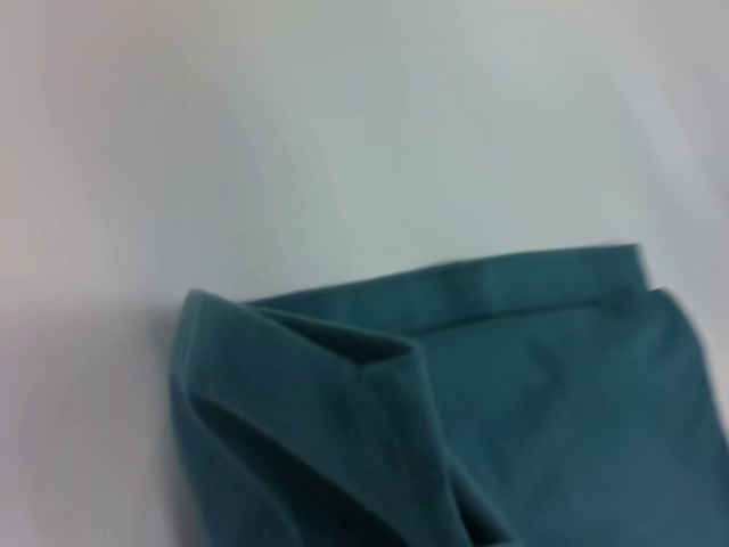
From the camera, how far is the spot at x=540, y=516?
367 millimeters
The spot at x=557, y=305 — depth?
440 millimeters
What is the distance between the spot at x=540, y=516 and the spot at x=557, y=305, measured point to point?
134 millimeters
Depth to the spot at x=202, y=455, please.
275 millimeters
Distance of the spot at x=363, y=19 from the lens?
438 millimeters
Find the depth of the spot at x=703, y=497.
452 millimeters
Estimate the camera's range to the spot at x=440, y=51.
472 millimeters
